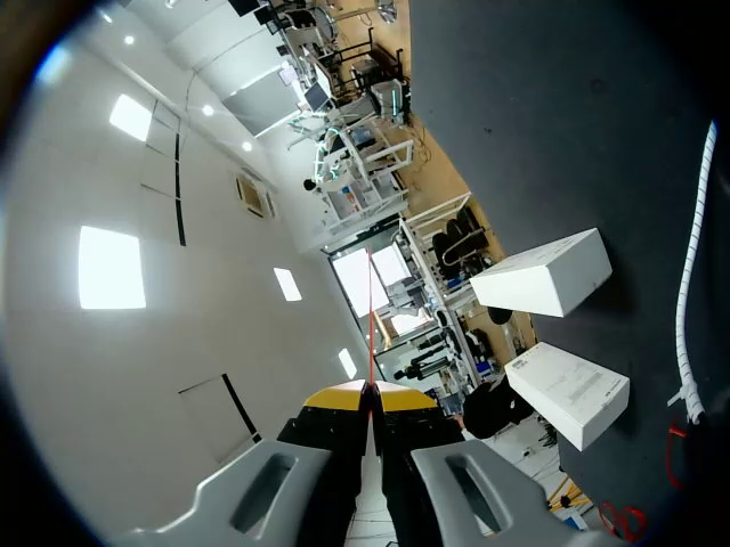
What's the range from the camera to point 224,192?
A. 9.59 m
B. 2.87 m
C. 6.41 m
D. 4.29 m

B

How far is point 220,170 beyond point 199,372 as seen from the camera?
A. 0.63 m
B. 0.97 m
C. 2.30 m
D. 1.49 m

D

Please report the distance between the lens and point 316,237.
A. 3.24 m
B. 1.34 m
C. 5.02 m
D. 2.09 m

C

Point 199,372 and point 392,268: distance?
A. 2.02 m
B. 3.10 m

A

